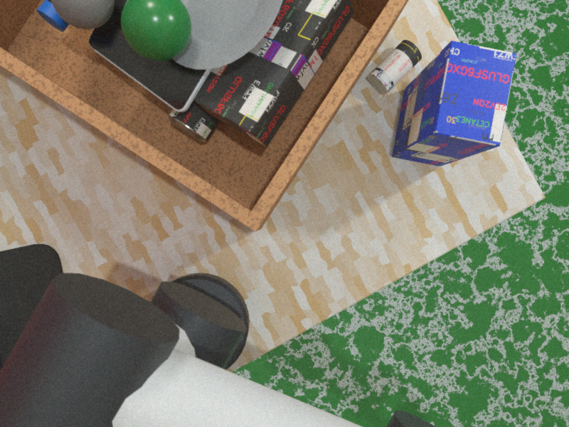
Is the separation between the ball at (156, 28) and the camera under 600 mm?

Yes.

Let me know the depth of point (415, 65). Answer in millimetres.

598 mm.

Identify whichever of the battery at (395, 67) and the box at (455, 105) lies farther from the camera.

The battery.

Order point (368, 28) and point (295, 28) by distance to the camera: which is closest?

Point (295, 28).

